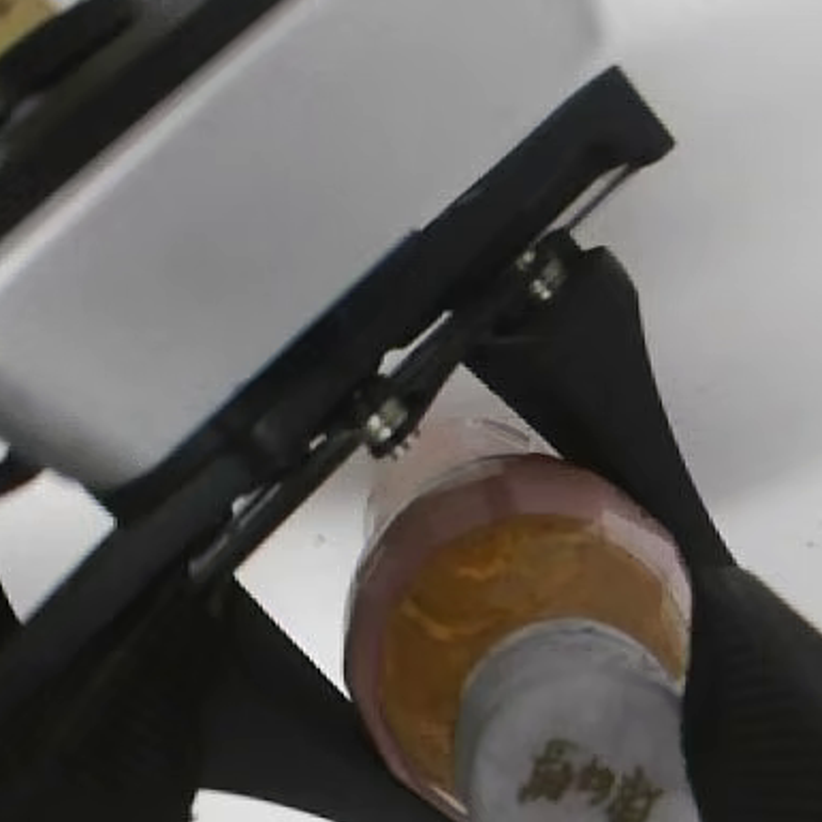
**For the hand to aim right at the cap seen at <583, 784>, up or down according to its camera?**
Down

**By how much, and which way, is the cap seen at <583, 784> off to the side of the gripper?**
1.5 cm right

